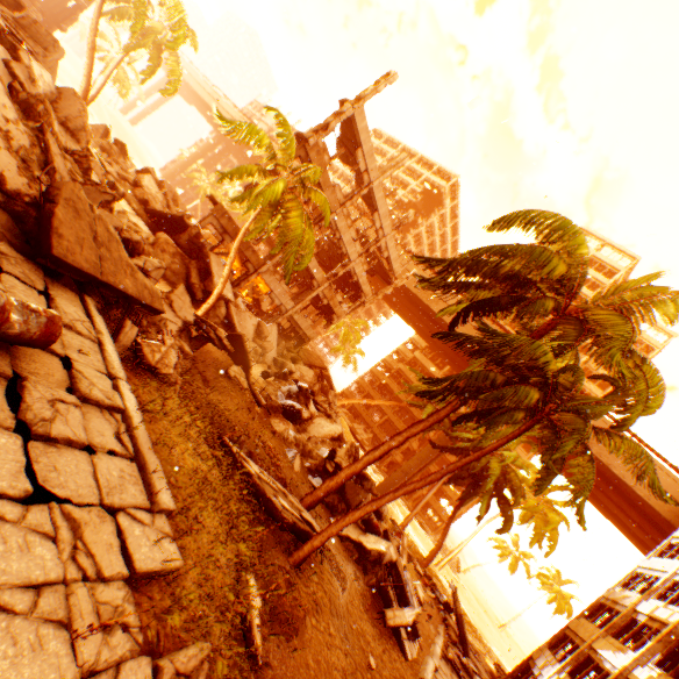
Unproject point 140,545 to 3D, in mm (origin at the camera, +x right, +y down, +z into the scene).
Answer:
(-2371, 2450, 4313)

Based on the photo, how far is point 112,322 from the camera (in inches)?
331

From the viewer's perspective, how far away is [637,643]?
55.7 ft

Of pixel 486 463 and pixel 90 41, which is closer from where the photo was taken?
pixel 90 41

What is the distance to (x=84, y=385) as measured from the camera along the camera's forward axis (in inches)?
211

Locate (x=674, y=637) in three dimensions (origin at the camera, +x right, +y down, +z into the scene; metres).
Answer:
(13.95, 12.43, 15.42)

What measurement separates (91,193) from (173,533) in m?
9.45

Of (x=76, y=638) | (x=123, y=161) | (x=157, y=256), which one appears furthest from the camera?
(x=123, y=161)

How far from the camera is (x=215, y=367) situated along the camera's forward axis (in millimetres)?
15187

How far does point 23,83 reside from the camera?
10399 mm

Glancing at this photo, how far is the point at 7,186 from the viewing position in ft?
24.7

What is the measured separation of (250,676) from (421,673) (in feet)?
31.1

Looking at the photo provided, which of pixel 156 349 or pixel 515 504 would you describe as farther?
pixel 515 504

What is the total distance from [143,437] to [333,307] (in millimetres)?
25284

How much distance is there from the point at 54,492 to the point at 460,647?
81.9ft

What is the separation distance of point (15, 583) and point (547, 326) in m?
11.8

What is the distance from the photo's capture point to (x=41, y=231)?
673 centimetres

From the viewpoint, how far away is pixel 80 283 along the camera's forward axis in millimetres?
8127

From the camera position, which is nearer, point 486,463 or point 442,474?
point 442,474

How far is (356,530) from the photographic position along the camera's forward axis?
14380 mm

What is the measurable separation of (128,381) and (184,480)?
231cm

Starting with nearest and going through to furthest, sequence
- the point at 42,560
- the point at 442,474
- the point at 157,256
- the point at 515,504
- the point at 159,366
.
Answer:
the point at 42,560 → the point at 159,366 → the point at 442,474 → the point at 157,256 → the point at 515,504

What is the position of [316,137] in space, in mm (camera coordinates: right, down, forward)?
(-1221, -10598, 19839)
